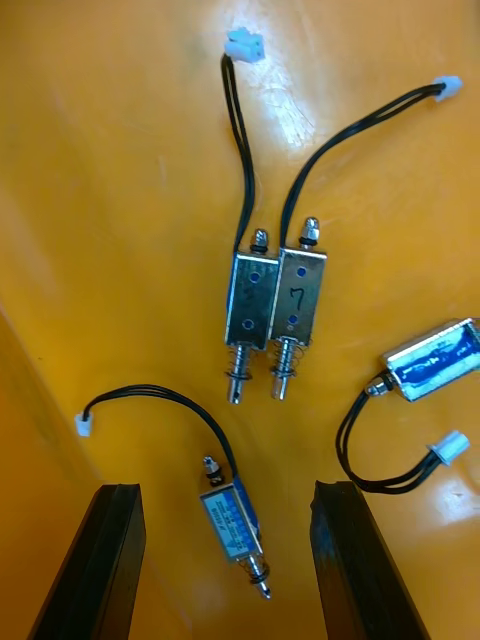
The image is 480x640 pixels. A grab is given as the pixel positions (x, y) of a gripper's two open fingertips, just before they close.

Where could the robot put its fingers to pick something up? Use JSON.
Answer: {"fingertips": [[208, 175], [377, 271]]}

